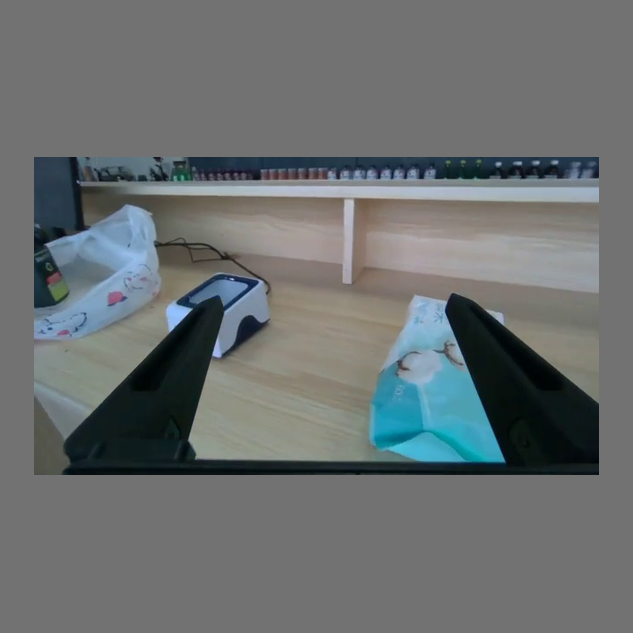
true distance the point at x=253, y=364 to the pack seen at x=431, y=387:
219 mm
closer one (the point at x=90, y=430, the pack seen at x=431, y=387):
The point at x=90, y=430
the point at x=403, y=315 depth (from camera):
445 mm
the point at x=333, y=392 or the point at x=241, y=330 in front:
The point at x=333, y=392
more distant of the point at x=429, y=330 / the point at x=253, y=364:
The point at x=253, y=364
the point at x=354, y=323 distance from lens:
433 mm
